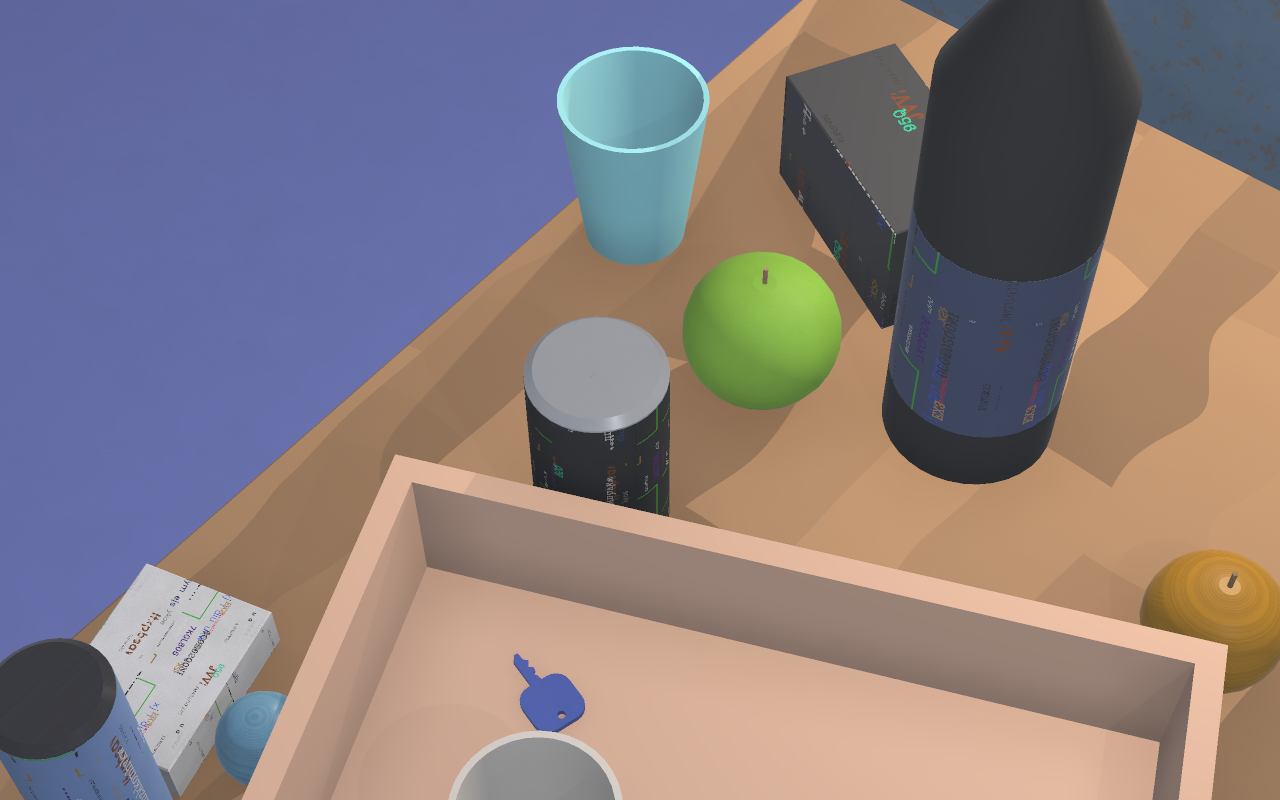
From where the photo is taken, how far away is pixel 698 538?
2.788 feet

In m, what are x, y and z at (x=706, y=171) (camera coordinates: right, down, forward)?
(0.038, -0.132, 1.093)

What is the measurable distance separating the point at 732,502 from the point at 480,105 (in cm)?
160.6

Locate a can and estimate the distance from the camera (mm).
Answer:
(600, 413), 834 mm

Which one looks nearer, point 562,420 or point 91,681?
point 91,681

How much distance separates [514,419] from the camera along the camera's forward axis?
3.233 feet

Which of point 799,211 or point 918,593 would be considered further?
point 799,211

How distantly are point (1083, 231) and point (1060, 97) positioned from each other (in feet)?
0.25

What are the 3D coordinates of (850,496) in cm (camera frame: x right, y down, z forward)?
(10.6, 4.8, 95.4)

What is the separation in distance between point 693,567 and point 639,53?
0.30 m

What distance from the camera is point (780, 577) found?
2.777 ft

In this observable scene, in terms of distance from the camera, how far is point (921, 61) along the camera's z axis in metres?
1.15

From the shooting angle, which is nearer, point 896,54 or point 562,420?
point 562,420

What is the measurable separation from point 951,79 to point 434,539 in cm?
32.4

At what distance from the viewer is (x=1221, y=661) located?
2.655 feet

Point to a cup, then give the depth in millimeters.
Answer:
(633, 114), 1041 millimeters

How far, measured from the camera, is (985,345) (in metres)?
0.87

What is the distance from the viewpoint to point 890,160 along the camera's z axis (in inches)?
39.01

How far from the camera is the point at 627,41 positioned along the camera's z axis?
2549mm
